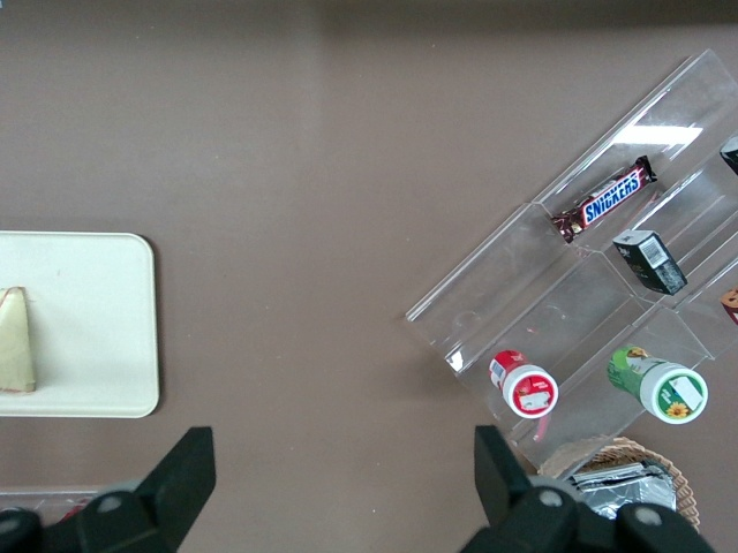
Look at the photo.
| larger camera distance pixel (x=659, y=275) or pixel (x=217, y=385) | pixel (x=217, y=385) |
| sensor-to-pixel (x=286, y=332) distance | 62.7 cm |
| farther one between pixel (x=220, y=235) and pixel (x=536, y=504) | pixel (x=220, y=235) |
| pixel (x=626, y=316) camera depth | 61.8 cm |
